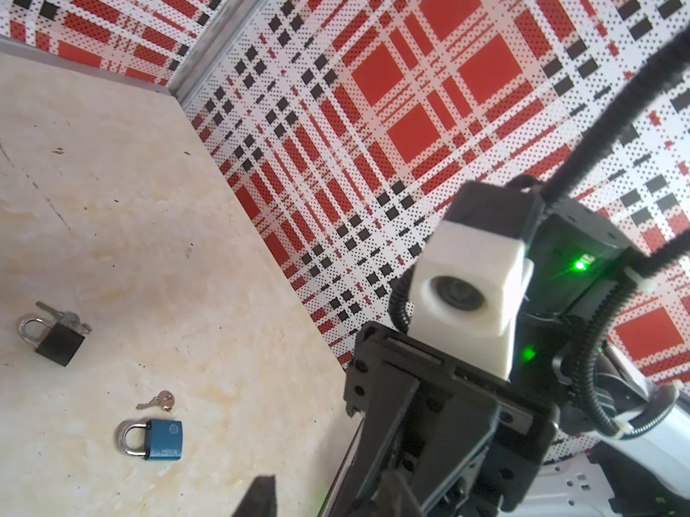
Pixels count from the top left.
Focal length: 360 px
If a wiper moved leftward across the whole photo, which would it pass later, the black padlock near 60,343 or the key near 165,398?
The black padlock
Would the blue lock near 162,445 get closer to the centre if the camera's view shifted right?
No
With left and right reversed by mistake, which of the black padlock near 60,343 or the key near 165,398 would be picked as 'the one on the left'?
The key
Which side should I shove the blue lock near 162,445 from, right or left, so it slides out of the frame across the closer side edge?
Right
